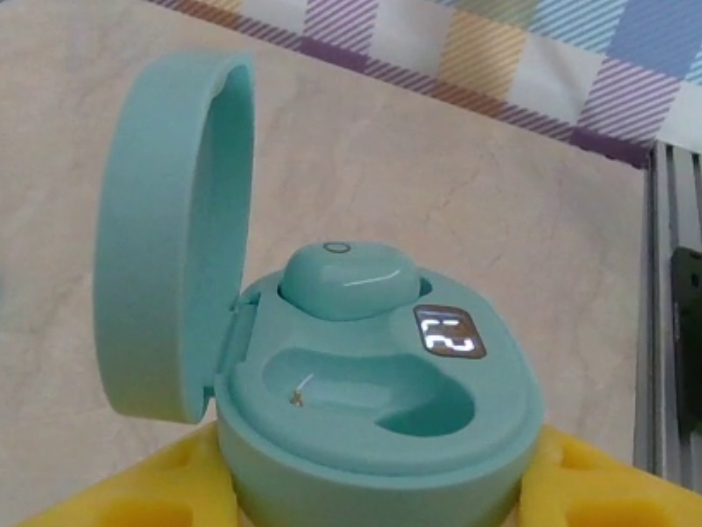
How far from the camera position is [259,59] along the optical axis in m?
0.73

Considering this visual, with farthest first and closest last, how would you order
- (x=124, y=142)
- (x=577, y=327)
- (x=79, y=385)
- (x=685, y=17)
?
(x=685, y=17) → (x=577, y=327) → (x=79, y=385) → (x=124, y=142)

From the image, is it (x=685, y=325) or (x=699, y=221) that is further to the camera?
(x=699, y=221)

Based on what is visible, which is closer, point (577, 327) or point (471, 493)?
point (471, 493)

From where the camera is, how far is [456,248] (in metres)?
0.54

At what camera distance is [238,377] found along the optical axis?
77 millimetres

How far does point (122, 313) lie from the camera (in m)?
0.06

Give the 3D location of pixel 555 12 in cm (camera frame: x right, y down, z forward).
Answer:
(22.3, -27.3, 70.5)

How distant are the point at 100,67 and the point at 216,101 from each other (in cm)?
63.4

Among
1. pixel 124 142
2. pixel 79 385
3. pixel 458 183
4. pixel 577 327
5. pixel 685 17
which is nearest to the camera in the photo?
pixel 124 142

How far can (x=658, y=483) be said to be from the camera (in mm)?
70

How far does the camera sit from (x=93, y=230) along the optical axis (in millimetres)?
482

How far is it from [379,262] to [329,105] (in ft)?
1.97

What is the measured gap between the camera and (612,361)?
0.47 meters

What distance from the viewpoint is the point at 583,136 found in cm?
77.4

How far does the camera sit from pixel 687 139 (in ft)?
2.40

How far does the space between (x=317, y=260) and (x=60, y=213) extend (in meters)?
0.45

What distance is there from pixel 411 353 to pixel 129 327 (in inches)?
1.42

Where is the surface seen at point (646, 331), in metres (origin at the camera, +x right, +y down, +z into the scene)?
(0.223, 0.051, 0.502)

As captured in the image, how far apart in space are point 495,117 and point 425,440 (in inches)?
30.49

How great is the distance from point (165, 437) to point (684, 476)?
1.010ft

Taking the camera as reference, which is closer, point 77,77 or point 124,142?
point 124,142

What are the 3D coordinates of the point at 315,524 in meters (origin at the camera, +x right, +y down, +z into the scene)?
(-0.003, 0.026, 0.069)
